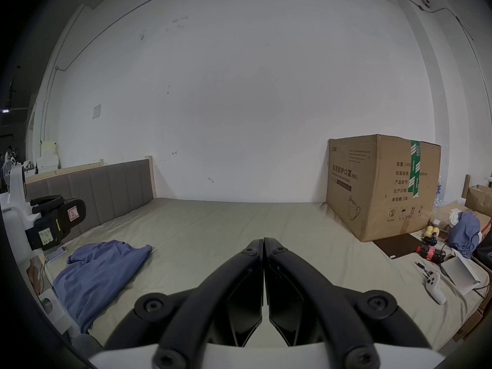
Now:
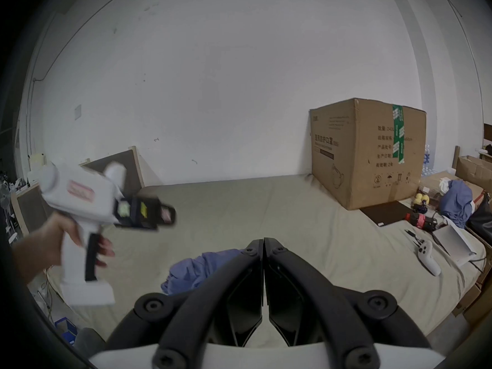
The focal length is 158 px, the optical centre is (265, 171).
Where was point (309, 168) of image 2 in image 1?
[324, 196]
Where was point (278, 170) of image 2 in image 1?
[293, 196]
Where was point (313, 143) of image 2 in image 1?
[330, 172]
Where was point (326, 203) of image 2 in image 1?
[341, 234]
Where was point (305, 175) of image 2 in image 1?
[319, 203]
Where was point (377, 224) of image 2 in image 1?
[389, 256]
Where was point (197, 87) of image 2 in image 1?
[221, 106]
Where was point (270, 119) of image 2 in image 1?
[290, 145]
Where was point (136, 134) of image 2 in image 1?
[154, 144]
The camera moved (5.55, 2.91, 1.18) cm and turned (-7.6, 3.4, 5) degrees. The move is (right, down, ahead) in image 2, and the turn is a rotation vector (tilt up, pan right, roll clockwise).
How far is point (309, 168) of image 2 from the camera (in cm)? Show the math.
In image 1: (324, 196)
Lens distortion: small
Without the rotation = (324, 196) rotated by (7.6, -3.4, -5) degrees = (314, 170)
Shift in x = 314 - 309 = 5 px, too small to triangulate
Depth by eye ≈ 123.9 cm
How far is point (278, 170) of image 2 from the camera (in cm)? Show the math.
In image 1: (293, 196)
Lens distortion: small
Without the rotation = (293, 196) rotated by (7.6, -3.4, -5) degrees = (284, 173)
Shift in x = 284 - 278 = 6 px, too small to triangulate
Depth by eye ≈ 122.9 cm
